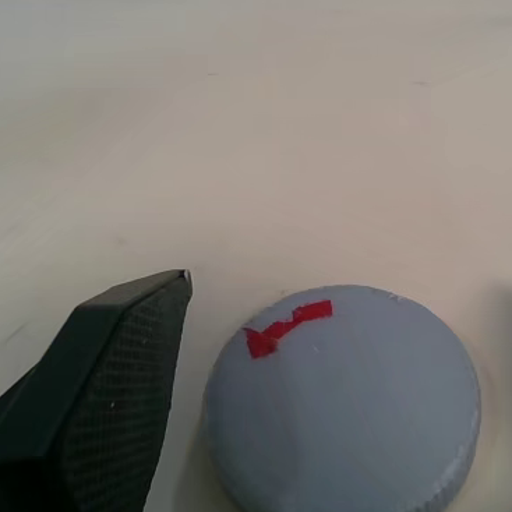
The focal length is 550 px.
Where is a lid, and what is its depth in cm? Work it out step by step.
Pixel: (342, 415)
Opposite edges: (204, 419), (480, 419)
Size in pixels = 480 - 204 = 276 px
True size ~ 4.3 cm
Depth = focal length * true size / size in pixels = 550 * 4.3 / 276 = 8.6 cm
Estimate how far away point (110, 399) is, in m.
0.07
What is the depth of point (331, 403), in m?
0.08
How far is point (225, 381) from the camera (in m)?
0.09
